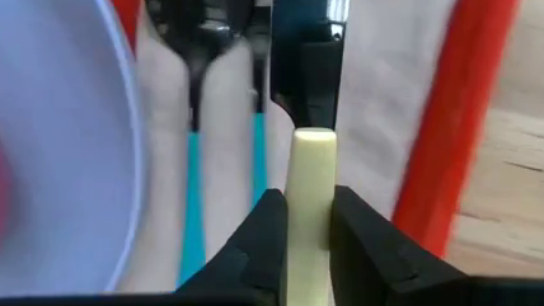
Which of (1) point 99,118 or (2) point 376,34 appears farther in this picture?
(1) point 99,118

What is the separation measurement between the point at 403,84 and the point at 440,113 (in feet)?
0.056

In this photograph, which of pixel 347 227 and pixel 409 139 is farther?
pixel 409 139

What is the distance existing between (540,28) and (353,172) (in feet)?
0.288

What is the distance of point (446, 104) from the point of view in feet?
0.491

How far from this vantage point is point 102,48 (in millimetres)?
176

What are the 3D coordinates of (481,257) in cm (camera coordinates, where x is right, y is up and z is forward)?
(8.9, -4.4, 17.8)

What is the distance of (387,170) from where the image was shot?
6.42 inches

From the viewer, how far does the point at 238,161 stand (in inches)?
7.03

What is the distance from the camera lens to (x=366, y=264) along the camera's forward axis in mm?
68

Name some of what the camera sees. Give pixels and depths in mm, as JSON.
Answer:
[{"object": "cream-handled knife", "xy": [310, 97], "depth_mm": 102}, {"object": "dark blade", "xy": [310, 19], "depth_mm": 100}]

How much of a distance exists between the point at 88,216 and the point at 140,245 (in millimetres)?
32

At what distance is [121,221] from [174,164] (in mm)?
43

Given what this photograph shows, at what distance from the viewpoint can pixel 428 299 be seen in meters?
0.047

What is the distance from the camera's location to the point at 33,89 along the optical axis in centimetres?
19.4

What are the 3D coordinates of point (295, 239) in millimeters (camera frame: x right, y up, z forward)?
(6, -20, 99)

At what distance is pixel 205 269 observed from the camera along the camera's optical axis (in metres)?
0.066

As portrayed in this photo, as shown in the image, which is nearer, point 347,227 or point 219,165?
point 347,227
